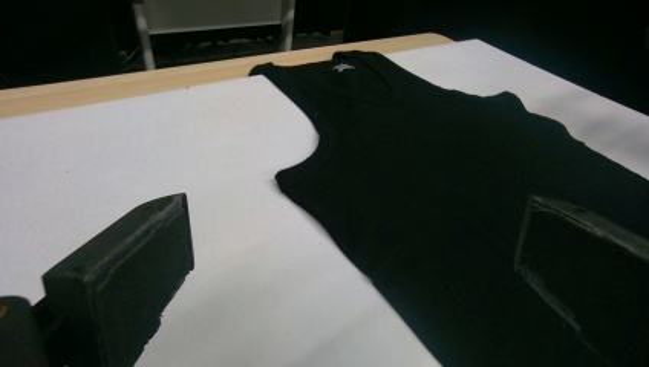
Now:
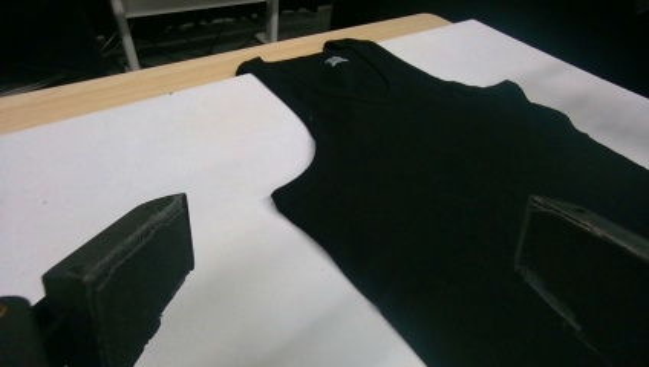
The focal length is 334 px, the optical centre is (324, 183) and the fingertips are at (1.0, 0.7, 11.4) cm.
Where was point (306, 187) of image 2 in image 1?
[308, 172]
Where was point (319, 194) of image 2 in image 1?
[320, 179]
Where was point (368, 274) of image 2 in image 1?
[365, 251]
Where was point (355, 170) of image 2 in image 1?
[356, 160]
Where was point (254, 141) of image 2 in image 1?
[262, 131]
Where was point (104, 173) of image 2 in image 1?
[121, 150]
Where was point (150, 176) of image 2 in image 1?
[164, 155]
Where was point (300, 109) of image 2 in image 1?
[307, 106]
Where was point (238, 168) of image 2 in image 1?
[245, 153]
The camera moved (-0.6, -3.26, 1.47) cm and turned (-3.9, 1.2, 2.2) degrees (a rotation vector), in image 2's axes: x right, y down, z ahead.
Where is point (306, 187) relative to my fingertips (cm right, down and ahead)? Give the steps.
Match in image 1: (308, 172)
Lens distortion: small
Corrected for the turn = (308, 172) rotated by (3.9, -1.2, -2.2) degrees = (300, 150)
Disparity in y = 150 - 187 = -37 px
Pixels from centre = 150 - 183 = -33 px
Depth = (focal length * move down - pixels from centre * move ahead) / disparity = (334 * (-3.26) - (-33) * 1.47) / (-37) = (-1088.84 - (-48.51)) / (-37) = -1040.33 / (-37) = 28.1 cm
Right of the camera = (x - centre x) * depth / focal length = (306 - 324) * 28.1 / 334 = -1.5 cm
Down from the camera = (y - centre y) * depth / focal length = (187 - 183) * 28.1 / 334 = 0.3 cm
Offset = (right, down, depth) - fingertips = (-1.5, 0.3, 28.1) - (1.0, 0.7, 11.4) = (-2.5, -0.4, 16.7) cm
Between the fingers? no
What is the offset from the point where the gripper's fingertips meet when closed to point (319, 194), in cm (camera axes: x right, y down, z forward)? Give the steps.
Match in image 1: (320, 179)
Lens distortion: small
Corrected for the turn = (320, 179) rotated by (3.9, -1.2, -2.2) degrees = (312, 156)
Disparity in y = 156 - 194 = -38 px
Pixels from centre = 156 - 183 = -27 px
Depth = (focal length * move down - pixels from centre * move ahead) / disparity = (334 * (-3.26) - (-27) * 1.47) / (-38) = (-1088.84 - (-39.69)) / (-38) = -1049.15 / (-38) = 27.6 cm
Right of the camera = (x - centre x) * depth / focal length = (319 - 324) * 27.6 / 334 = -0.4 cm
Down from the camera = (y - centre y) * depth / focal length = (194 - 183) * 27.6 / 334 = 0.9 cm
Offset = (right, down, depth) - fingertips = (-0.4, 0.9, 27.6) - (1.0, 0.7, 11.4) = (-1.4, 0.2, 16.2) cm
Between the fingers? no
